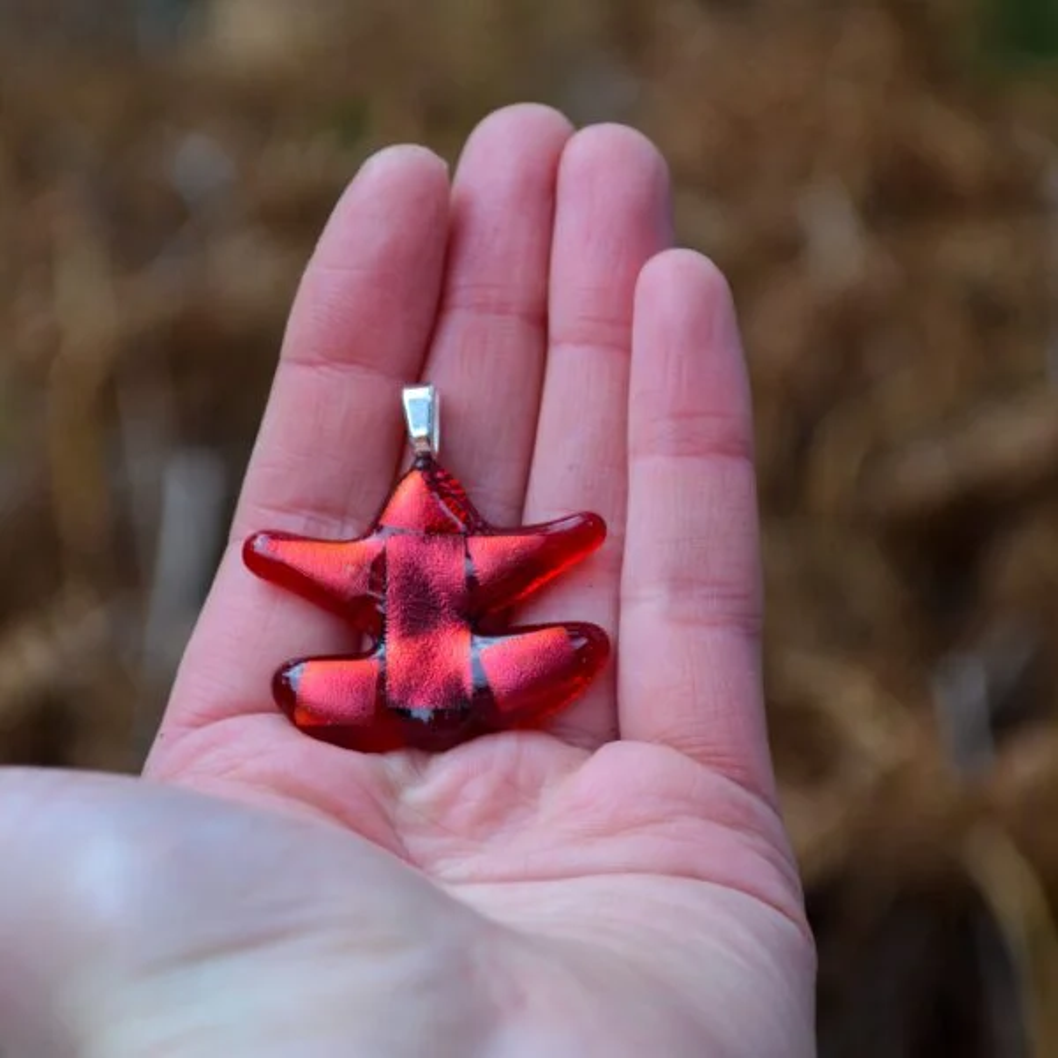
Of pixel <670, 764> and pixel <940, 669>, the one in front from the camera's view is pixel <670, 764>.
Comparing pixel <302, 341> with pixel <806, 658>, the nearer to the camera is pixel <302, 341>.
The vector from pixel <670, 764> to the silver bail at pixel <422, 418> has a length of 5 centimeters.
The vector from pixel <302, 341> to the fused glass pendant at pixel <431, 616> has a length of 4 centimeters.
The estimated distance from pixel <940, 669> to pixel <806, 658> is 2 centimeters.
